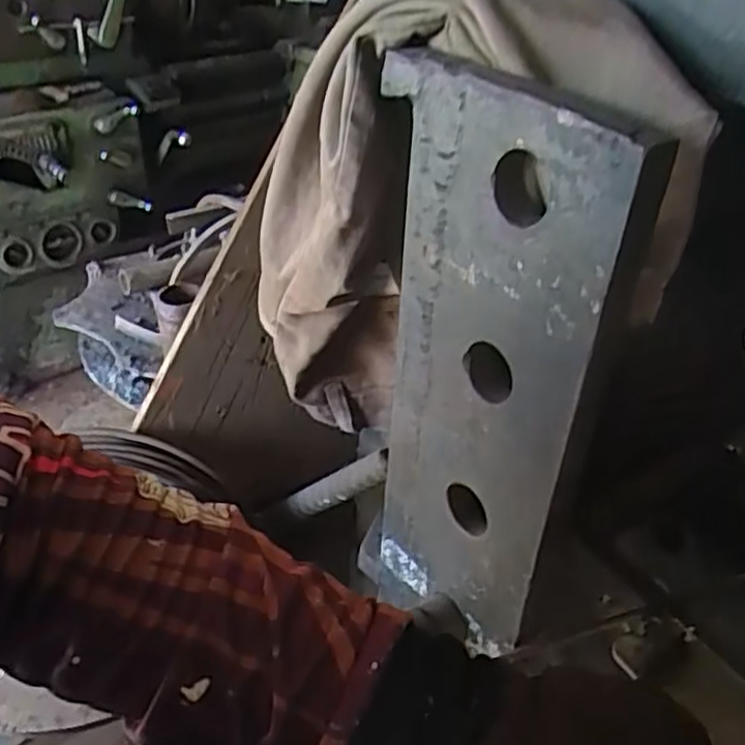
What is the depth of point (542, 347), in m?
0.377
